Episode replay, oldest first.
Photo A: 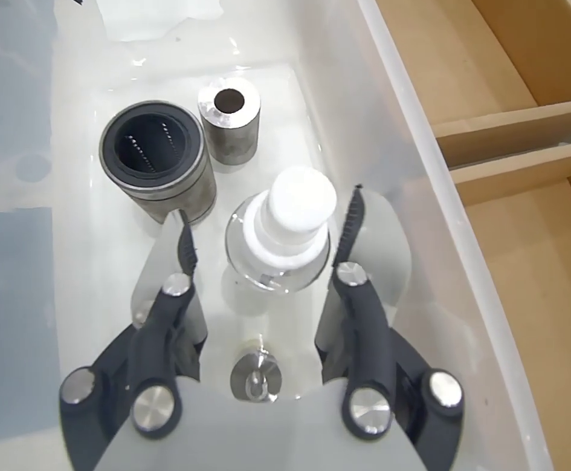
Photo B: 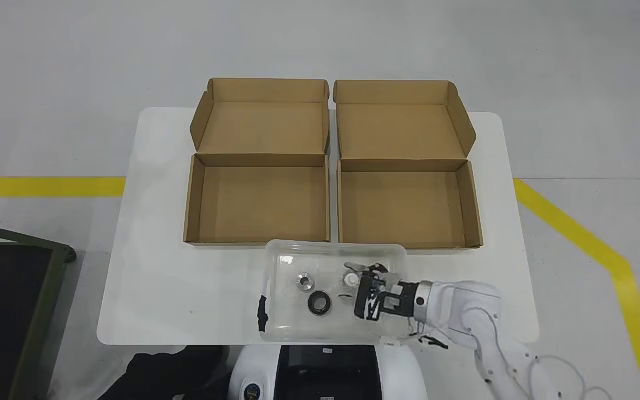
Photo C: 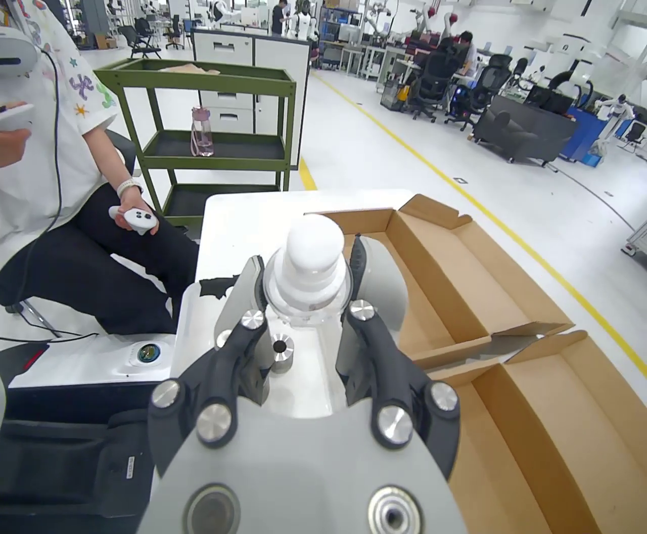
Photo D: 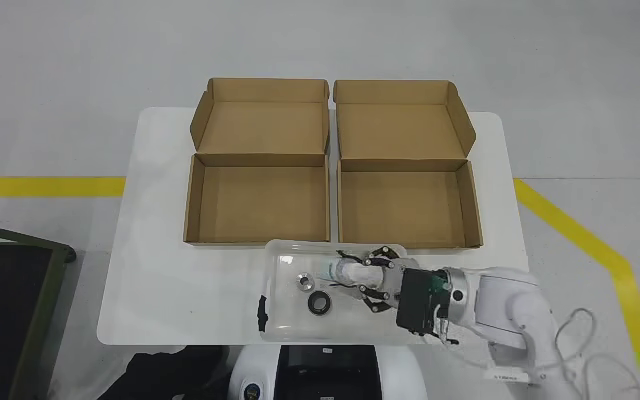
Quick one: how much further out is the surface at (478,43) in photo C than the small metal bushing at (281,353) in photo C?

430 centimeters

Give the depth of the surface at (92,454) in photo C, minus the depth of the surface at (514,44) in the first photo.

21 centimeters

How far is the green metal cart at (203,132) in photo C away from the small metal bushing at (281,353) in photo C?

118 centimeters

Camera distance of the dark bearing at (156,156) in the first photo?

16 centimeters

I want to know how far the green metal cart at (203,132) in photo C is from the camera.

112 centimeters

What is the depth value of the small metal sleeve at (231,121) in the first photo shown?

16 centimeters

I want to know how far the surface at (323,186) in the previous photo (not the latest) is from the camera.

189 centimeters

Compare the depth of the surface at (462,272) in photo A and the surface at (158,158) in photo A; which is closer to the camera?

the surface at (462,272) in photo A

